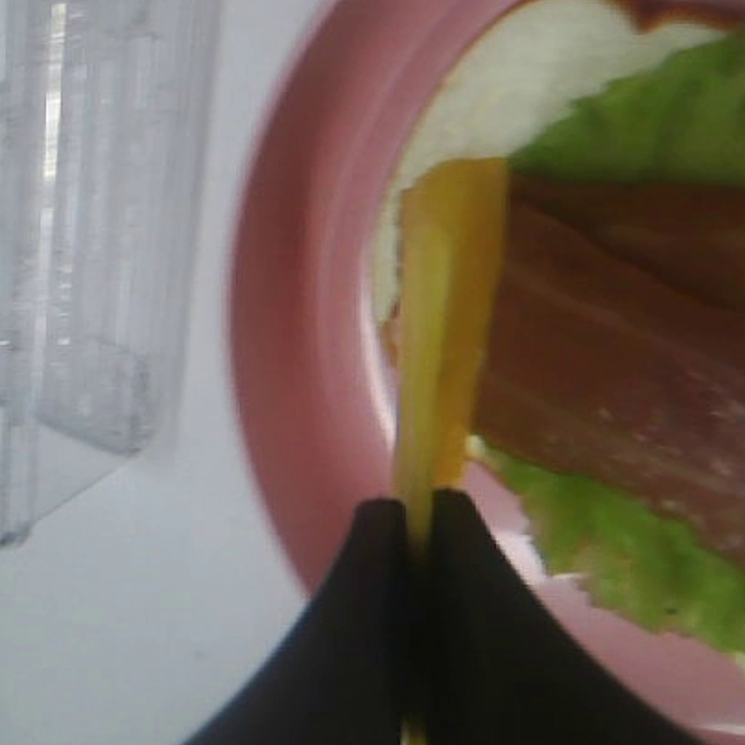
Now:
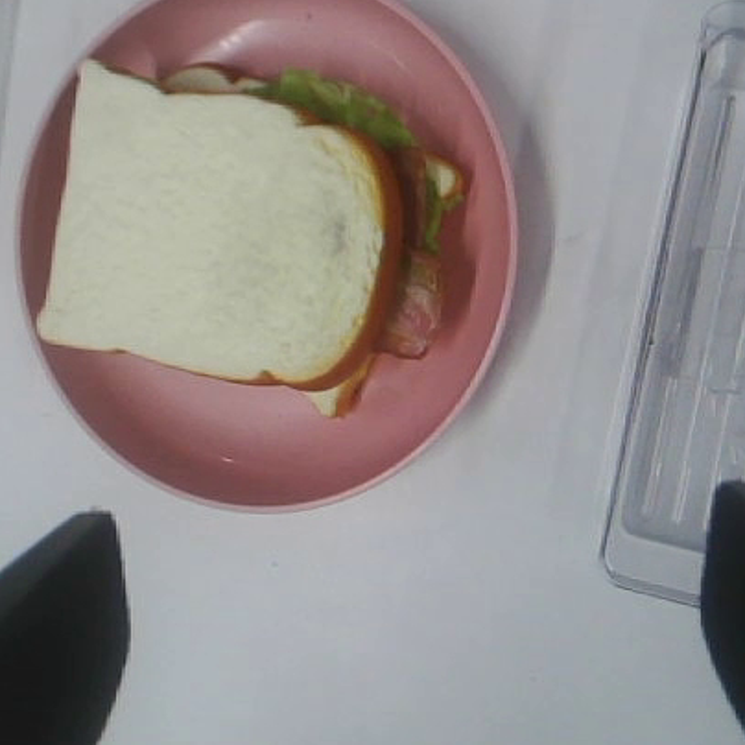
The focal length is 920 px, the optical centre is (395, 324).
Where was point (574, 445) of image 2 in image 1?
out of view
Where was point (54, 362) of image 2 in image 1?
[283, 525]
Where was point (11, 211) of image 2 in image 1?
[225, 227]
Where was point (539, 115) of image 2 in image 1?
out of view
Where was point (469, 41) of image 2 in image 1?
out of view
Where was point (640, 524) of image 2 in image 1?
out of view
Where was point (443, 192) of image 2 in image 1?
out of view
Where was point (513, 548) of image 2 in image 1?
out of view
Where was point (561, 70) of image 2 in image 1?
out of view
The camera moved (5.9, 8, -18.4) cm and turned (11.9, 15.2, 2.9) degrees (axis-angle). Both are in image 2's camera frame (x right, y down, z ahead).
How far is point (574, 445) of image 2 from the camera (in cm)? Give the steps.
In image 1: out of view, so can't triangulate
Depth ≈ 36.8 cm
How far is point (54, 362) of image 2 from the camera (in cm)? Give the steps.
In image 1: (283, 525)
Lens distortion: small
With the camera's turn undone = (283, 525) rotated by (-11.9, -15.2, -2.9) degrees = (18, 776)
Shift in y = 776 − 362 = 414 px
Pixels from centre = 776 − 324 = 452 px
Depth = (focal length × move down − pixels from centre × move ahead) / shift = (920 × 8 − 452 × (-18.4)) / 414 = (7360 − (-8316.8)) / 414 = 15676.8 / 414 = 37.9 cm
